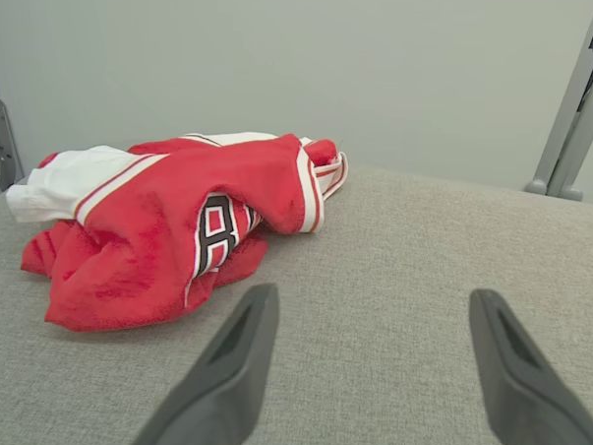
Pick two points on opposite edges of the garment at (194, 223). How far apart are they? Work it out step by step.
Actual size ~ 18.6 cm
Endpoints: (24, 251), (324, 202)
Size in pixels = sqrt((324 - 24)**2 + (251 - 202)**2) = 304 px
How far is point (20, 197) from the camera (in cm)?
28.1
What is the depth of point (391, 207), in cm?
40.8
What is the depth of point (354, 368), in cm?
25.9
